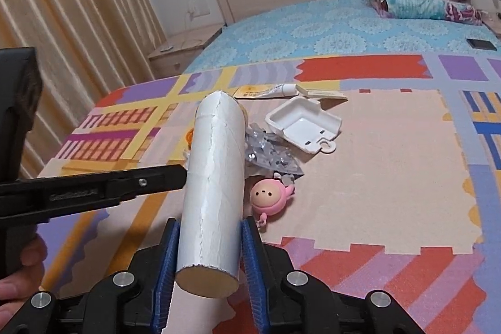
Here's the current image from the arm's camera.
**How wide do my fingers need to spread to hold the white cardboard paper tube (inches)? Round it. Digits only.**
1

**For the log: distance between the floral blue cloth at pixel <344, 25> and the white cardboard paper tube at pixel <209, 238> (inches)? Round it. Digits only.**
43

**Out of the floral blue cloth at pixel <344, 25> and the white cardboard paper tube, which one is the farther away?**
floral blue cloth

